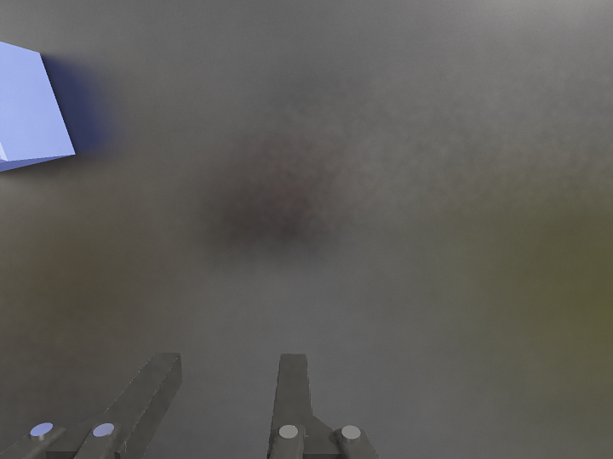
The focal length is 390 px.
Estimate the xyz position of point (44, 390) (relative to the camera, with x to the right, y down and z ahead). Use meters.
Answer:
(-0.144, 0.089, 0.217)

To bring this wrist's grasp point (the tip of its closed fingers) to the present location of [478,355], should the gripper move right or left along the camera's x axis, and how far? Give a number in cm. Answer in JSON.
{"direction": "right", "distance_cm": 11.8}

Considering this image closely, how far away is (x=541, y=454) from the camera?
22.7 centimetres

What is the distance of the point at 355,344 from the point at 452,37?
0.155 metres

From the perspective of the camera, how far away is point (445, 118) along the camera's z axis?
0.182 m

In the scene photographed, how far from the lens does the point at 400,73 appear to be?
177 mm

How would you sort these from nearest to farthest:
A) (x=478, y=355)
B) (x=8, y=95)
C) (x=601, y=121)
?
1. (x=8, y=95)
2. (x=601, y=121)
3. (x=478, y=355)

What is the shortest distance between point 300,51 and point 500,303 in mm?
159

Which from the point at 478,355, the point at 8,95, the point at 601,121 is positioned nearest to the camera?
the point at 8,95

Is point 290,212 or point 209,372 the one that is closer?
point 290,212

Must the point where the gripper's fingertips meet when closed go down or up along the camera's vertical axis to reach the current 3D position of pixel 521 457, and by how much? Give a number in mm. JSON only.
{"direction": "down", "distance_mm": 83}

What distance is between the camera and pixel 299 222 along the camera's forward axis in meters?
0.194

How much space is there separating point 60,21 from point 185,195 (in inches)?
3.58

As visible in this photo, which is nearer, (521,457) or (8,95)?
(8,95)

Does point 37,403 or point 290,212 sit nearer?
point 290,212

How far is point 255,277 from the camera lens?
201mm

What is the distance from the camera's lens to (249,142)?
185 mm

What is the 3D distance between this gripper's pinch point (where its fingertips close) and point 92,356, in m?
0.118

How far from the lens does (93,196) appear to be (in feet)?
0.627

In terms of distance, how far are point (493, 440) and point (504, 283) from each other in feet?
0.315

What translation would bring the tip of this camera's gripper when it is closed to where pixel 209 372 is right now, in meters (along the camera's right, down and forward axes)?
(-0.026, 0.029, 0.077)

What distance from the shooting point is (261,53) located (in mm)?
175

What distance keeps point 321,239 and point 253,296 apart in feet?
0.152

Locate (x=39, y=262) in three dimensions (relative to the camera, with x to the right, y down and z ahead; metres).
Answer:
(-0.135, 0.017, 0.199)

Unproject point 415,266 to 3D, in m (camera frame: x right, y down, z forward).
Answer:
(0.055, 0.019, 0.199)

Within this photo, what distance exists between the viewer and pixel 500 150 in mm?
185

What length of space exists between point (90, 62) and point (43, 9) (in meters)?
0.028
